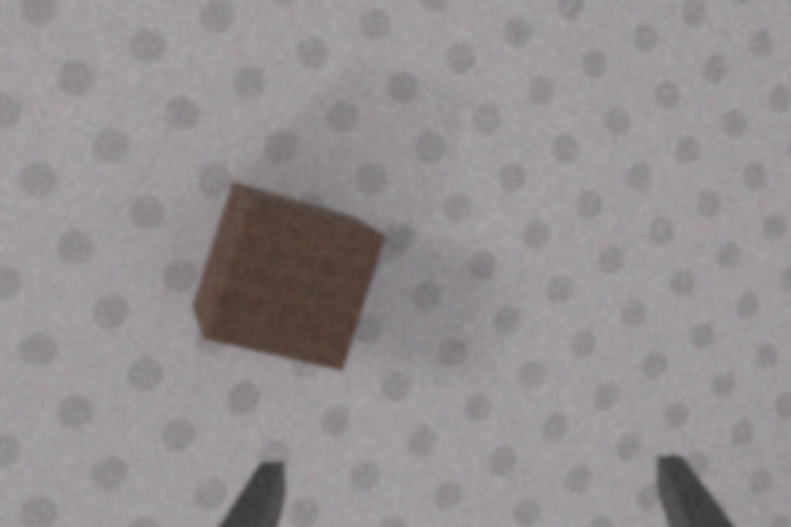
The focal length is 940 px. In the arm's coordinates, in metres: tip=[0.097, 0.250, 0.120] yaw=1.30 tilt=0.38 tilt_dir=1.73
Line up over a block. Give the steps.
Block: at (285, 277)
Spot straight below the gripper: (322, 308)
Offset right in the picture: about -0.008 m
Offset up in the picture: about 0.008 m
Picture right, in the arm's axes = (cos(yaw), sin(yaw)) = (cos(1.30), sin(1.30)) = (0.267, 0.964)
Picture up, in the arm's axes = (-sin(yaw), cos(yaw)) = (-0.964, 0.267)
Move = offset right * picture right + offset up * picture up = -0.008 * (0.267, 0.964) + 0.008 * (-0.964, 0.267) = (-0.010, -0.006) m
Goal = tip + move = (0.097, 0.250) + (-0.010, -0.006) = (0.087, 0.244) m
Length of the move = sqrt((-0.010)^2 + (-0.006)^2) = 0.012 m
Lined up already (within 0.02 m)? 0.012 < 0.02, so yes
